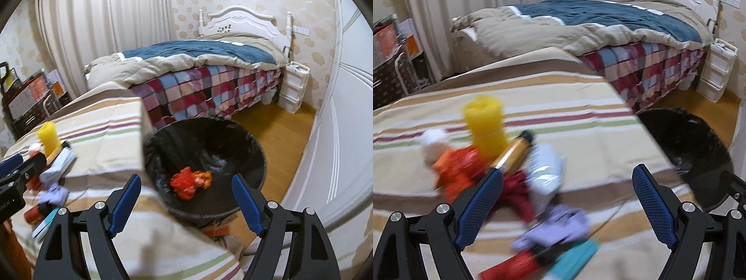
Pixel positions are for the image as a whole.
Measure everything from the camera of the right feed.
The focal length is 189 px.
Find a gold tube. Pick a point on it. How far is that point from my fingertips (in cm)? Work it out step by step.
Where the fingertips would meet: pixel (565, 168), depth ≈ 13.1 cm
Gold tube: pixel (511, 154), depth ≈ 20.6 cm
Ahead = object depth - fingertip depth = 20.6 - 13.1 = 7.5 cm
Right of the fingertips ≈ -6.1 cm
Down from the fingertips ≈ 0.5 cm
Straight-line distance = √(ahead² + right² + down²) = √(7.5² + (-6.1)² + 0.5²) = 9.7 cm
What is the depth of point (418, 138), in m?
0.246
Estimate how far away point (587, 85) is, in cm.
35.4
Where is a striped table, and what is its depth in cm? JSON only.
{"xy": [410, 127], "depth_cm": 26.5}
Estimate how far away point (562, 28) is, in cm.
48.6
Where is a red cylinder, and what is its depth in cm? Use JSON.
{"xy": [509, 274], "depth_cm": 10.6}
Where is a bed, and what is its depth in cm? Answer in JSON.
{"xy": [626, 35], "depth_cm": 59.4}
